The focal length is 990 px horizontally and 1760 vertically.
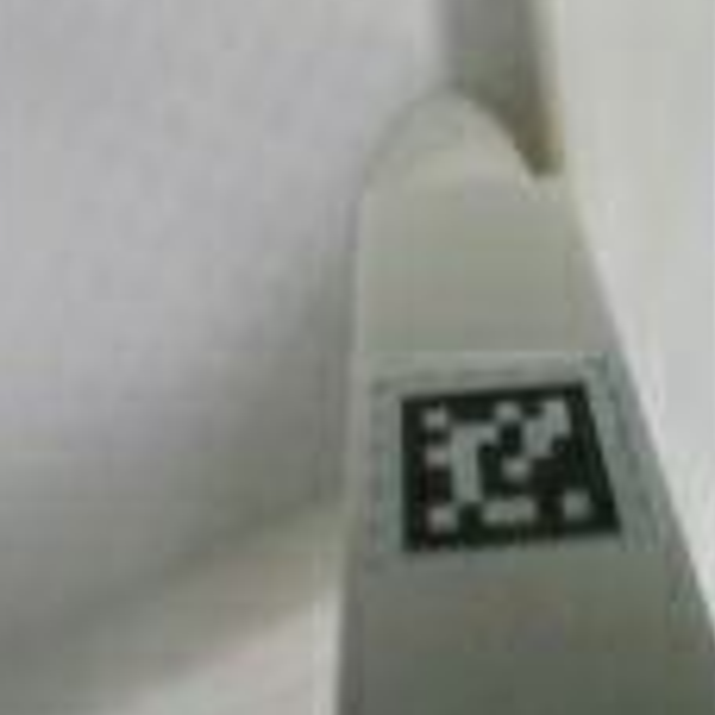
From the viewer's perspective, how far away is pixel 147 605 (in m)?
0.187

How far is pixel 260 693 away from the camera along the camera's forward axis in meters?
0.163

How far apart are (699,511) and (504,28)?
5.8cm

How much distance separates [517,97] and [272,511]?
6.2 centimetres

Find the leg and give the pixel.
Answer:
(517, 693)

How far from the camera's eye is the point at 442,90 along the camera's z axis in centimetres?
17.4

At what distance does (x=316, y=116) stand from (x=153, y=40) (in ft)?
0.090

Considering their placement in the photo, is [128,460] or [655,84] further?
[128,460]

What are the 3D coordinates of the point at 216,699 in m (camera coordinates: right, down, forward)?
(-0.023, 0.031, 0.164)

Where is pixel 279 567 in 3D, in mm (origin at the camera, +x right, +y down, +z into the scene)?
(-14, 21, 177)

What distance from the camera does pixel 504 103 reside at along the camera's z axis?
6.85 inches

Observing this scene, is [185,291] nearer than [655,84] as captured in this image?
No

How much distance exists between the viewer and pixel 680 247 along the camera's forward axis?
0.155 metres

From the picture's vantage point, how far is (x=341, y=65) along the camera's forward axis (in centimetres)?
17.3

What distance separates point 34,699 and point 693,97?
0.415ft

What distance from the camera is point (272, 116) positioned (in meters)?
0.174

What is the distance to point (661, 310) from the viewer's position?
15.7 cm
